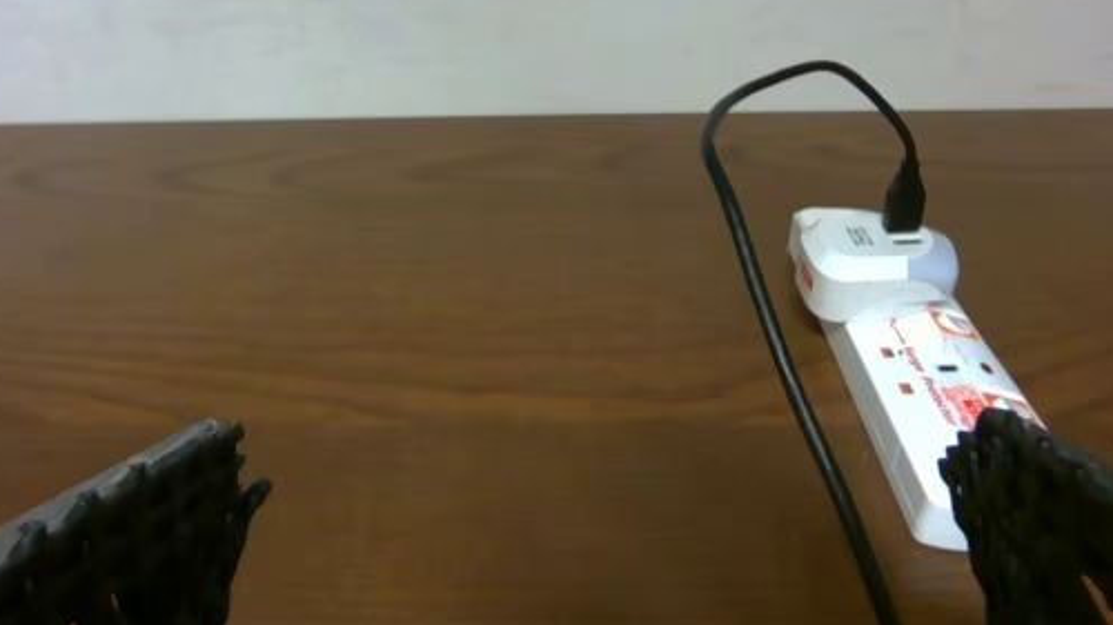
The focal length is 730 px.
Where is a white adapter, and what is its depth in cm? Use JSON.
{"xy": [924, 372], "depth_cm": 30.6}
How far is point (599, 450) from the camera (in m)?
0.307
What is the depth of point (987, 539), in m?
0.083
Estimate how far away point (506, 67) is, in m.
0.591
